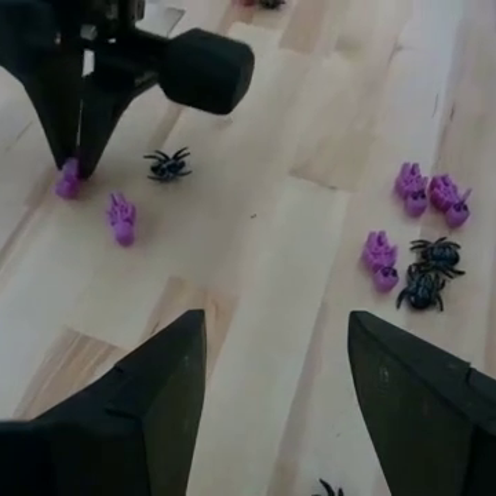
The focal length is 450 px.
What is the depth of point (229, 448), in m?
0.214
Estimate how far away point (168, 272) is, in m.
0.260
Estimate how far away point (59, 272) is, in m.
0.260
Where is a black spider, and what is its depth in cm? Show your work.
Location: (168, 167)
Opposite edges: (150, 167), (186, 164)
Span in pixels = √((186 − 150)² + (167 − 164)²) = 36 px
Actual span ≈ 2.3 cm
Distance = focal length × actual span ÷ span in pixels = 450 × 2.3 ÷ 36 = 28.8 cm
